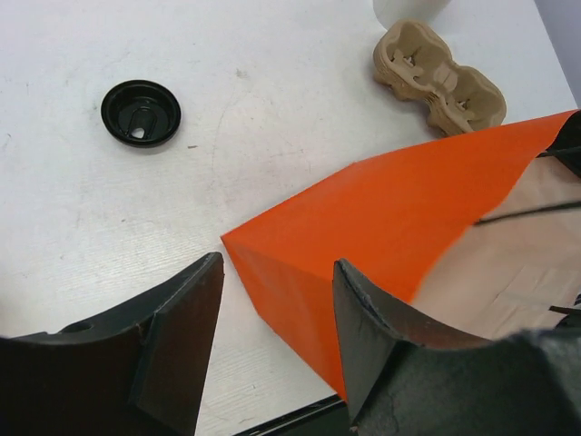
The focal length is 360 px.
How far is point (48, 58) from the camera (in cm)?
42.9
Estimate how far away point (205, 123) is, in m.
0.466
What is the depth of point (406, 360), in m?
0.056
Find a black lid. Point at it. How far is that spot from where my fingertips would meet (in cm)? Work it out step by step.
Where the fingertips would meet: pixel (276, 263), depth ≈ 14.9 cm
Black lid: pixel (140, 111), depth ≈ 44.0 cm
Ahead = object depth - fingertip depth = 44.0 - 14.9 = 29.1 cm
Right of the fingertips ≈ -17.9 cm
Down from the fingertips ≈ -15.4 cm
Distance = sqrt(ahead^2 + right^2 + down^2) = sqrt(29.1^2 + (-17.9)^2 + (-15.4)^2) = 37.5 cm
